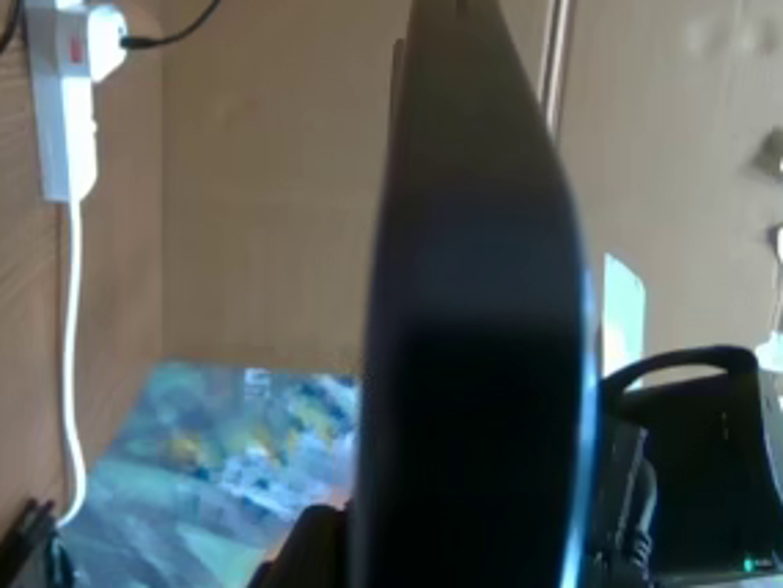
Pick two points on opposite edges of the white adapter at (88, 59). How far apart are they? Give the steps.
Actual size ≈ 6.6 cm
Edges: (30, 63), (123, 57)
Size in the image = √((123 − 30)² + (63 − 57)²) = 93 px
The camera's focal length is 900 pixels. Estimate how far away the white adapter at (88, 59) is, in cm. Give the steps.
Distance = focal length × actual size ÷ size in the image = 900 × 6.6 ÷ 93 = 63.9 cm
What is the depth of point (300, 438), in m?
1.16
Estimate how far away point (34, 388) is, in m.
0.70
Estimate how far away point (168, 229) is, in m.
1.08
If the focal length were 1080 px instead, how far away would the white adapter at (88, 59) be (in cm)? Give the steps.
Distance = focal length × actual size ÷ size in the image = 1080 × 6.6 ÷ 93 = 76.6 cm
